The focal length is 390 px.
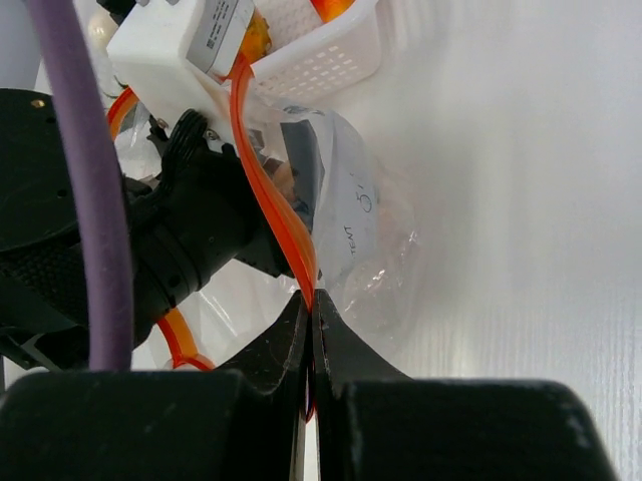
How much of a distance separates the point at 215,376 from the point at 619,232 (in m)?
0.287

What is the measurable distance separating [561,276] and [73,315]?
0.878 ft

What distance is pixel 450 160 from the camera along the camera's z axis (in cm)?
30.2

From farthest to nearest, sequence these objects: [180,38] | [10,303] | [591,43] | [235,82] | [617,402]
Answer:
[591,43] > [617,402] > [235,82] > [180,38] > [10,303]

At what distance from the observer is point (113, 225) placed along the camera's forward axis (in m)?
0.073

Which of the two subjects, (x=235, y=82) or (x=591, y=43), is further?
(x=591, y=43)

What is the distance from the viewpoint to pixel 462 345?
27.4 centimetres

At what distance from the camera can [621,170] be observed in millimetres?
248

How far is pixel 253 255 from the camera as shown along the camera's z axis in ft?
0.735

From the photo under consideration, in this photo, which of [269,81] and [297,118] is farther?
[269,81]

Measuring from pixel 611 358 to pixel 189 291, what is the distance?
24.5cm

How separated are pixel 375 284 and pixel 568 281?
13.1 centimetres

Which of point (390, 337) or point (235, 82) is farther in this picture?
point (390, 337)

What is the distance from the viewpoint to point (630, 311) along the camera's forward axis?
0.233 m

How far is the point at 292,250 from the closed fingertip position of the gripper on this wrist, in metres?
0.026

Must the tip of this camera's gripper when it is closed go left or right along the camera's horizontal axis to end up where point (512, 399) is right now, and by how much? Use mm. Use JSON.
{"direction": "right", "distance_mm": 20}

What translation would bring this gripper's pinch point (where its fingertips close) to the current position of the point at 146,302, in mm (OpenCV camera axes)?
(-69, 4, 13)

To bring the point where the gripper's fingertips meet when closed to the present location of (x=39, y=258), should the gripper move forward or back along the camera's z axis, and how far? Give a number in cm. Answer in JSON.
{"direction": "back", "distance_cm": 4.8}

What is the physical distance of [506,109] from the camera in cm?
28.9

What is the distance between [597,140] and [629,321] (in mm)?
118

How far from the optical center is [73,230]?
0.098m

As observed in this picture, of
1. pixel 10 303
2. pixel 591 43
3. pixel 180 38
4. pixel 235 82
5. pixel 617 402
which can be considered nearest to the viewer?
pixel 10 303

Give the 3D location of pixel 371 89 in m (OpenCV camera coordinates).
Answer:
(0.045, -0.137, 0.348)

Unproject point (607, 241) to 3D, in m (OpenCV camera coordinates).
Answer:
(0.180, -0.002, 0.245)

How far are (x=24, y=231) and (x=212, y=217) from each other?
0.300 feet

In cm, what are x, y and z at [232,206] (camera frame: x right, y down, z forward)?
(-4.3, -1.8, 19.1)

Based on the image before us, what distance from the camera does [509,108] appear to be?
0.289m
